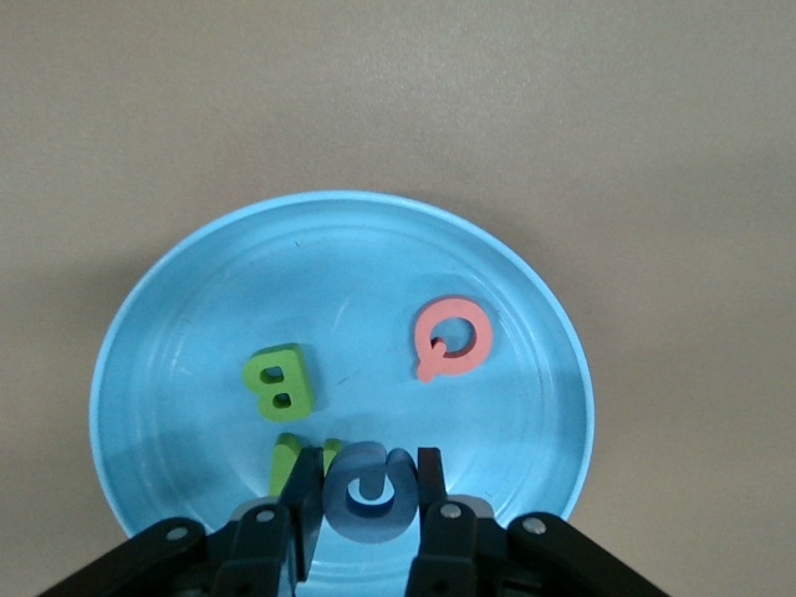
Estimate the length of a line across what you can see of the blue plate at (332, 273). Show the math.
Physical span ≈ 18.2 cm
Edge pixels: (97, 366), (582, 353)
Span in the image = sqrt((582 - 97)^2 + (366 - 353)^2) = 485 px
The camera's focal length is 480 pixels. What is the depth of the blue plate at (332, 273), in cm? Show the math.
Depth = focal length * physical span / span in the image = 480 * 18.2 / 485 = 18.0 cm
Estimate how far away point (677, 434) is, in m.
0.223
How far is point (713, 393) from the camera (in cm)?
21.9
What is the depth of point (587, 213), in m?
0.196
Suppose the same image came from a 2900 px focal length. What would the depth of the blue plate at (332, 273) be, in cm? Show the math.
Depth = focal length * physical span / span in the image = 2900 * 18.2 / 485 = 108.8 cm
